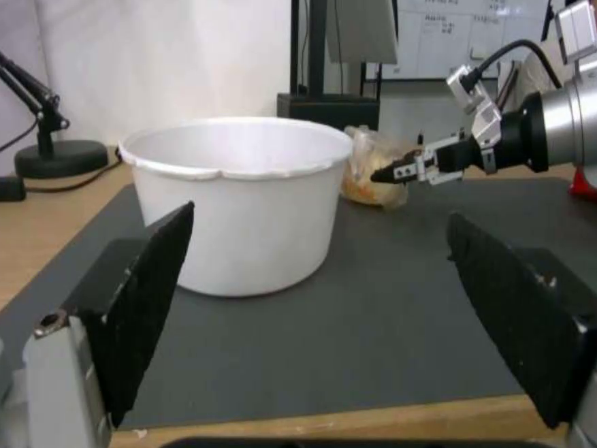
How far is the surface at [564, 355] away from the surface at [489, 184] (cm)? Close to 56.7 centimeters.
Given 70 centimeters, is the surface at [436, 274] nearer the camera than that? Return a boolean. true
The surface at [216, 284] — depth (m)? Estimated at 0.279 meters.
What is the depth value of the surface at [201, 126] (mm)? Depth: 421 millimeters.
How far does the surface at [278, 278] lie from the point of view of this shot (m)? Depth: 0.290 meters.
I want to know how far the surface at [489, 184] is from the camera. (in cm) It's 57.2 centimeters away.
